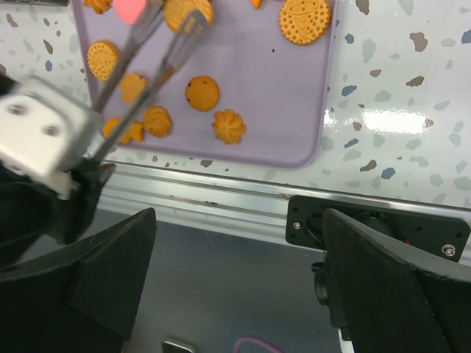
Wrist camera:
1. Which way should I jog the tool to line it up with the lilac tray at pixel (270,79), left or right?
Right.
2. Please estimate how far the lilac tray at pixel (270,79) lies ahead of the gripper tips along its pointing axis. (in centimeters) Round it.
21 cm.
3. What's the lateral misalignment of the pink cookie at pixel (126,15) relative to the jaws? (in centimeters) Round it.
Left 13 cm.
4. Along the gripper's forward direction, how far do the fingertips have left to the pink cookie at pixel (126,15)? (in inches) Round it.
11 in.
